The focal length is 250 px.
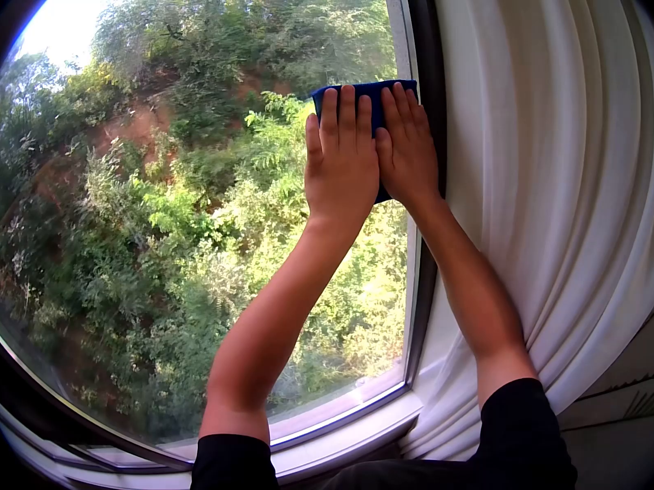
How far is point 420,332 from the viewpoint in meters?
0.619

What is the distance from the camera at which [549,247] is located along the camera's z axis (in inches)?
7.46

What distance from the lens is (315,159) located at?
0.274 metres

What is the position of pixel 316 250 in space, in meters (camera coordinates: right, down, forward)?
(-0.011, 0.006, 0.277)

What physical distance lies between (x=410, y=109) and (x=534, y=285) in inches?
11.19

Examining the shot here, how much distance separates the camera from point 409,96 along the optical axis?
11.18 inches

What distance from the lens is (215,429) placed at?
211 mm

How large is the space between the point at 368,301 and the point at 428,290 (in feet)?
15.169

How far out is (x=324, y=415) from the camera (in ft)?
2.913

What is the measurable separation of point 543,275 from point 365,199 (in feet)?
0.786

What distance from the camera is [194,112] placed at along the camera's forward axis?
7.356 m

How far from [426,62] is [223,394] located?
19.92 inches

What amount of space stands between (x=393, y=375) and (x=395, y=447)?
67.6cm

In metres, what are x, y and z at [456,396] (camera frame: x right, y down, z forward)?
(0.331, 0.394, 0.503)

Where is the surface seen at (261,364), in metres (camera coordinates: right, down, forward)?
(-0.074, 0.133, 0.253)

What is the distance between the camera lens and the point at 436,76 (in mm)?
268

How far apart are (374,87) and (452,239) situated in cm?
22.3

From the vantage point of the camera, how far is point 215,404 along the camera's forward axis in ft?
0.783
